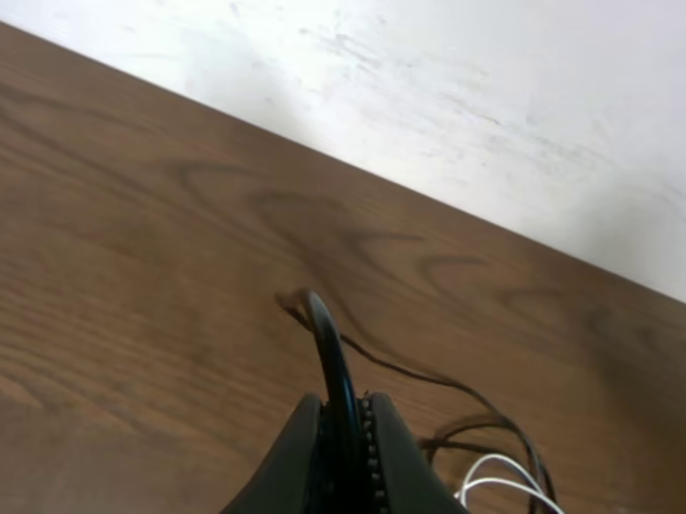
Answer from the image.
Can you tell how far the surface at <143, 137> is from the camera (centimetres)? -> Close to 48.9 centimetres.
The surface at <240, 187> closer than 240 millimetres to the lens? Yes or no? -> no
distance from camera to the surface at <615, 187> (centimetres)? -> The surface at <615, 187> sits about 51.9 centimetres away.
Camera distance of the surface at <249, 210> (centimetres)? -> 49.3 centimetres from the camera.
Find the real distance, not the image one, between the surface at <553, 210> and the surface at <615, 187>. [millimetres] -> They're about 72 millimetres apart.
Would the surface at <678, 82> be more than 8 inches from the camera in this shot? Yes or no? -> yes
